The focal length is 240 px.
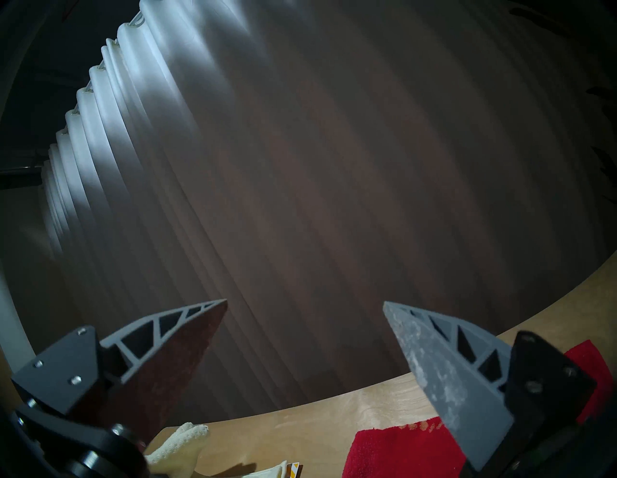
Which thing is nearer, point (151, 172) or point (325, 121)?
point (325, 121)

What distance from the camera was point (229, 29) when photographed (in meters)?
0.907

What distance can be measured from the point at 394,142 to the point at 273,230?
563 mm

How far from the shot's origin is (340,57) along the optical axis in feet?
2.551

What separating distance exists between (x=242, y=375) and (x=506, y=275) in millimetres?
1239

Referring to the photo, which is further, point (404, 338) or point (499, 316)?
point (499, 316)

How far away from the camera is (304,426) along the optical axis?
14.52 inches

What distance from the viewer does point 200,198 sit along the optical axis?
41.59 inches

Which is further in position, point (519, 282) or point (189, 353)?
point (519, 282)

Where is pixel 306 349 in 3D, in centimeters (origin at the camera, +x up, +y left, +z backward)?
(-49.7, -0.7, -101.1)

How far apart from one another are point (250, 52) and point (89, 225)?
1.482 meters

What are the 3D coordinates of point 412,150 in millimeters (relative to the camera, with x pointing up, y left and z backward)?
(293, -363, -758)

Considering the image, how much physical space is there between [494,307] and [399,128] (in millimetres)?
731

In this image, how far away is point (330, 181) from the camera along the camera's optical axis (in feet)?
2.836

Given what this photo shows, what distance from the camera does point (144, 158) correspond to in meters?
1.107

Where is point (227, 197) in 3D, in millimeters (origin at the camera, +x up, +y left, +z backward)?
(172, 340, -1015)

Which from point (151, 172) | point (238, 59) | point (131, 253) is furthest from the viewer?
point (131, 253)

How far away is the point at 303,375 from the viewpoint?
1034 millimetres

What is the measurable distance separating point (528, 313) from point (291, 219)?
3.213 ft

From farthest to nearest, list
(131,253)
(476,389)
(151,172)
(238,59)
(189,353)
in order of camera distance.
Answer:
1. (131,253)
2. (151,172)
3. (238,59)
4. (189,353)
5. (476,389)

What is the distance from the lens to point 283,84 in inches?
34.21

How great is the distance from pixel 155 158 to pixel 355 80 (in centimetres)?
99.2

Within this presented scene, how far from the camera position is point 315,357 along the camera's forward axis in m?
1.006
